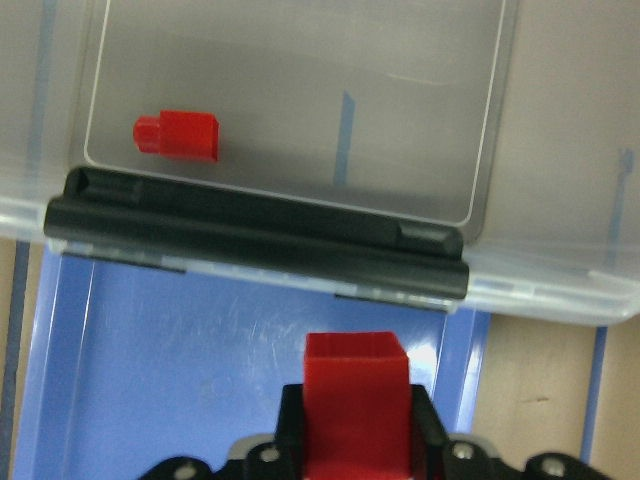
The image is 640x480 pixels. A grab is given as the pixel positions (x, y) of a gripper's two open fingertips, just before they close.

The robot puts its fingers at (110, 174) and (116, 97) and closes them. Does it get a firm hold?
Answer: No

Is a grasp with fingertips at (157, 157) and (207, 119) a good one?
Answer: No

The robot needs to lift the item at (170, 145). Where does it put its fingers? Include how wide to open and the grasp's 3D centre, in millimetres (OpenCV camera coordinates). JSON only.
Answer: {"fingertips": [[179, 176], [181, 106]], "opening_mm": 53, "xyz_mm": [-109, -74, 351]}

